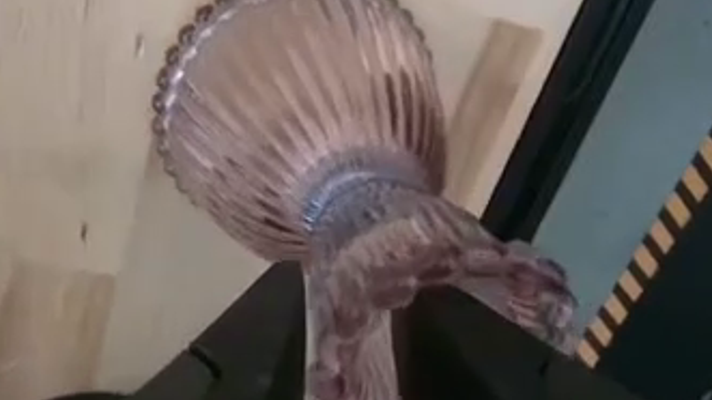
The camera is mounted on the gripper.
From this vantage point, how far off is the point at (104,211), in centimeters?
around 18.3 cm
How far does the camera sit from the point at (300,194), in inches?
around 5.8 in
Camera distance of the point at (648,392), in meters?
around 1.870 m
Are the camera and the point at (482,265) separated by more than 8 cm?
yep
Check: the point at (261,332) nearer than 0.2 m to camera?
yep
